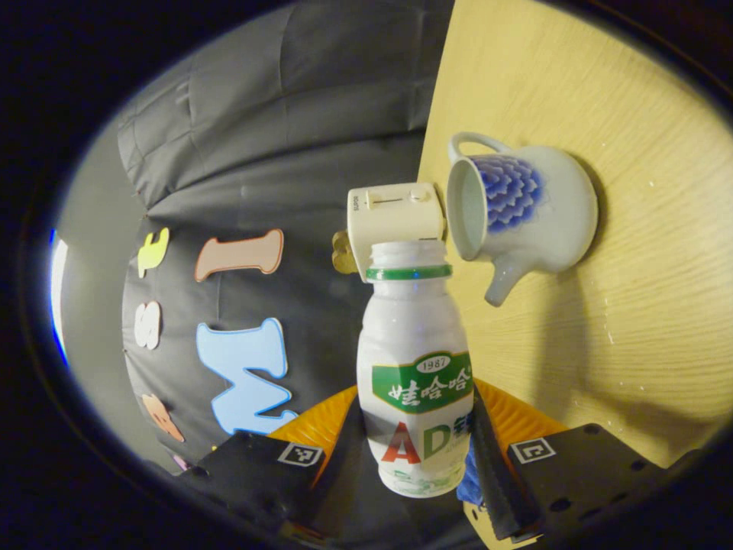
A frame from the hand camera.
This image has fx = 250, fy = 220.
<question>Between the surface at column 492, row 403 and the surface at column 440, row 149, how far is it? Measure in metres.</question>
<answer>0.453 metres</answer>
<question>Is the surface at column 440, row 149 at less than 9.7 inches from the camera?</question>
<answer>no</answer>
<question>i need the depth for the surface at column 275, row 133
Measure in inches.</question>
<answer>26.3 inches</answer>
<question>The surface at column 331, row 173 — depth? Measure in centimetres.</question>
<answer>73.9 centimetres</answer>
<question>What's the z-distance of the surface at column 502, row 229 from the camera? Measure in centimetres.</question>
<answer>10.0 centimetres</answer>
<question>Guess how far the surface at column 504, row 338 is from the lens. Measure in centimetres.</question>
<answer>23.1 centimetres</answer>
